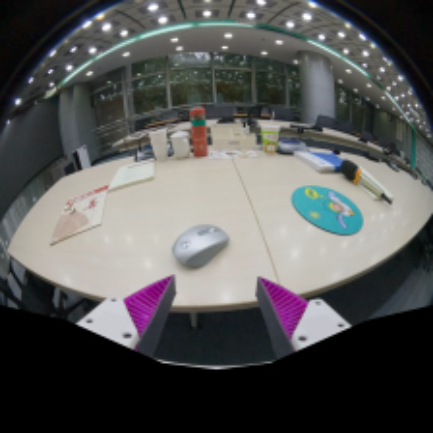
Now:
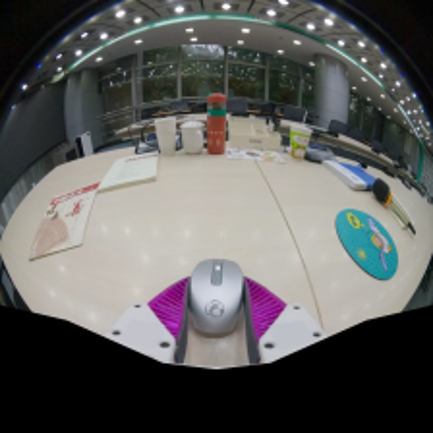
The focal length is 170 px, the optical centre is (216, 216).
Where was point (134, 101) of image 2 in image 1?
[126, 113]
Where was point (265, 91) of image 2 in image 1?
[253, 94]
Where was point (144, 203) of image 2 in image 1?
[146, 194]
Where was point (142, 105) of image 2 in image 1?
[134, 117]
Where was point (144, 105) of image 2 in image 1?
[136, 116]
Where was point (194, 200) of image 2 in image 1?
[182, 189]
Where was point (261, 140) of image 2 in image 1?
[239, 141]
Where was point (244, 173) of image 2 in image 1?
[221, 168]
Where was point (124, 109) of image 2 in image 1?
[117, 121]
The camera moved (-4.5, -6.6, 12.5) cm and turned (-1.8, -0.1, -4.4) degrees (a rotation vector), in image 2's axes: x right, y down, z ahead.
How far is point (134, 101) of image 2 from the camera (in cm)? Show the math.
In image 1: (126, 113)
Lens distortion: too large to triangulate
Estimated depth: about 362.4 cm
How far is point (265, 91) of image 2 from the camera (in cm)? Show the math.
In image 1: (253, 94)
Lens distortion: too large to triangulate
Estimated depth: about 408.1 cm
